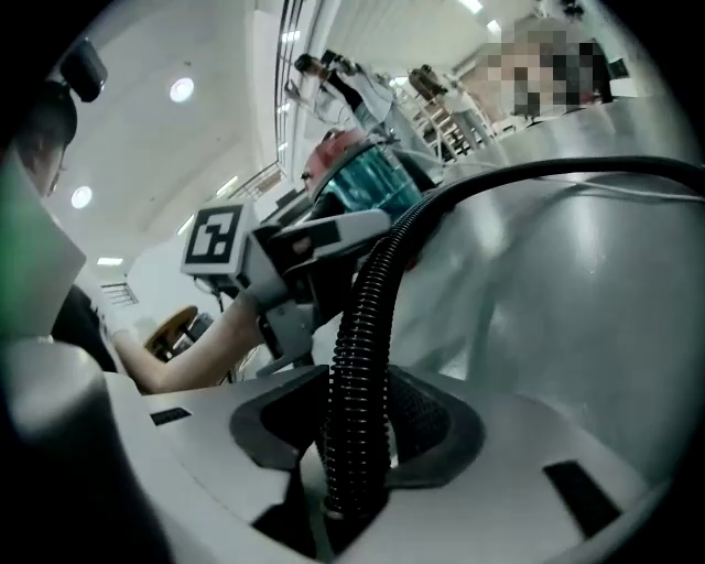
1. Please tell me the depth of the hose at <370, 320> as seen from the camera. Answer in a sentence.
It's about 111mm away.
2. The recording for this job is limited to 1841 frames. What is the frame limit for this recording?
1841 frames
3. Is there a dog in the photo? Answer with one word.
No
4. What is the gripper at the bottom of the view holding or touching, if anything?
It appears to be holding a black ribbed hose.
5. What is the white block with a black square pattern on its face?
A cube with a fiducial marker
